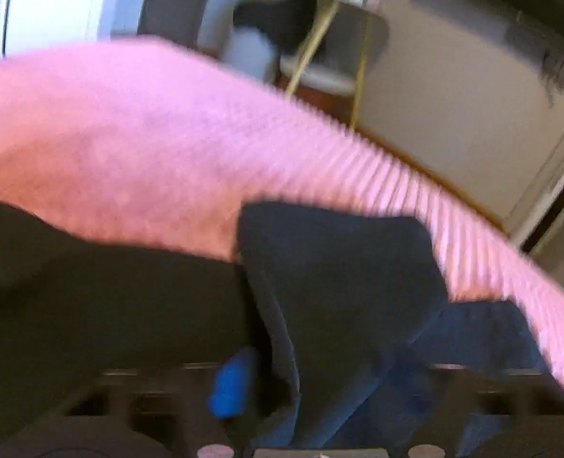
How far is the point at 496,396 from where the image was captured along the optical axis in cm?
6.7

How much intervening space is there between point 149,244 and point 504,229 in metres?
1.701

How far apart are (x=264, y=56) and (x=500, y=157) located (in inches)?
47.78

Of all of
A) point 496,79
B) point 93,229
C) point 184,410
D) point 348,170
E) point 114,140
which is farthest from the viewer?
point 496,79

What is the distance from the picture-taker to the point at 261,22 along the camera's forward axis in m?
1.546

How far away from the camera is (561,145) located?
1.161 m

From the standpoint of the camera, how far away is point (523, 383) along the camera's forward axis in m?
0.069

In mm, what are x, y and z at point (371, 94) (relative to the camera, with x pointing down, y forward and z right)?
(-683, 1666, 427)

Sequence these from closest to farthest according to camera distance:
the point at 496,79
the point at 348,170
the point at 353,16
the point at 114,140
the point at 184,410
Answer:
1. the point at 184,410
2. the point at 114,140
3. the point at 348,170
4. the point at 496,79
5. the point at 353,16

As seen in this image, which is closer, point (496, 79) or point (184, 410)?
point (184, 410)

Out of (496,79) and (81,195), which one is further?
(496,79)

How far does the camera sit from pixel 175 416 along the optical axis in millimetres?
68

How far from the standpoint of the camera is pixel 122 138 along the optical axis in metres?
0.271

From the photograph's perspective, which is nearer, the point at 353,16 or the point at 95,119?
the point at 95,119

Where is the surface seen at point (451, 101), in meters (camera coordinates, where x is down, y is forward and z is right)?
(-0.609, 1.443, 0.754)

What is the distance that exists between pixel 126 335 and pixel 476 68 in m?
1.687

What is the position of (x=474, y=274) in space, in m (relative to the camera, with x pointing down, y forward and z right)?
(0.032, 0.241, 0.145)

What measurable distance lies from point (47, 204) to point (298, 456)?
21.2 cm

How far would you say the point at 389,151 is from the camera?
1716mm

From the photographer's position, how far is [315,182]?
291mm

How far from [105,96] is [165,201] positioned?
0.656ft

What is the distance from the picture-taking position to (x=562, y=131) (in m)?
1.143

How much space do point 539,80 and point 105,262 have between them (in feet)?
5.480
